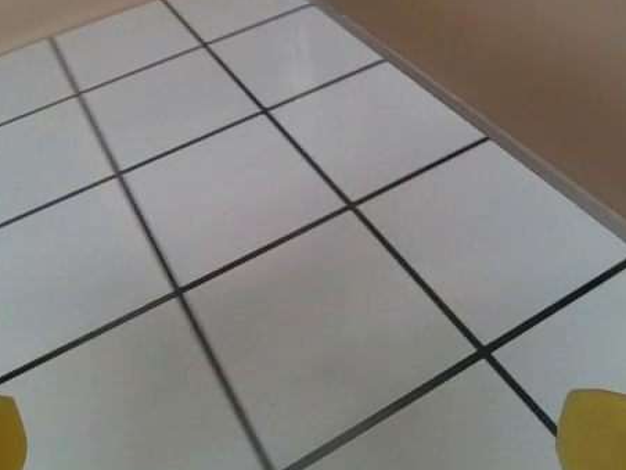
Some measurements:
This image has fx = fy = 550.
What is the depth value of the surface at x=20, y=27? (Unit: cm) Estimated at 44.2 centimeters.
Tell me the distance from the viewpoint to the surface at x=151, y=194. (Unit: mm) About 308 millimeters.
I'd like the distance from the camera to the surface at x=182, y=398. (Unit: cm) Somewhere near 22.8 centimeters.
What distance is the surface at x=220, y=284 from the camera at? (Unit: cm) The camera is 26.5 centimeters from the surface at x=220, y=284.
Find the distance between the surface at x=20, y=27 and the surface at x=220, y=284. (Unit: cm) About 33.7 centimeters.
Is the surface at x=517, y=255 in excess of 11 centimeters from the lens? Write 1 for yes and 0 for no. 1
